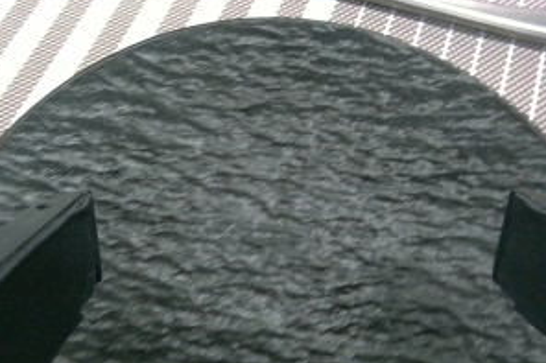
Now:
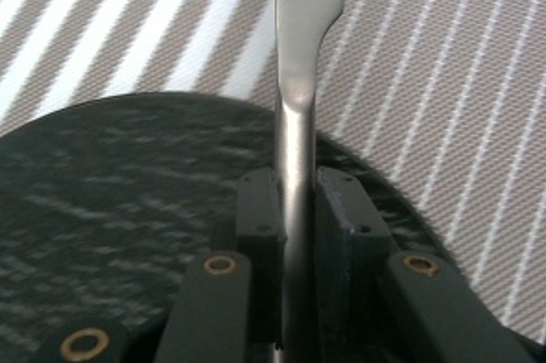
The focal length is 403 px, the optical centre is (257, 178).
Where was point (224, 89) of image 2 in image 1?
hidden
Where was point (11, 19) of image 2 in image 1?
out of view
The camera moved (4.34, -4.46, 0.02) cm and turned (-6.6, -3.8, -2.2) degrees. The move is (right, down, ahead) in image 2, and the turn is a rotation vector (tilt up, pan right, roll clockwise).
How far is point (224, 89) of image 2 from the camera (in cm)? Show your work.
Same point in image 1: hidden, so can't triangulate
Depth by eye ≈ 16.0 cm
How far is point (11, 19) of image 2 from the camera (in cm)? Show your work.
Same point in image 1: out of view, so can't triangulate
Depth by eye ≈ 17.6 cm
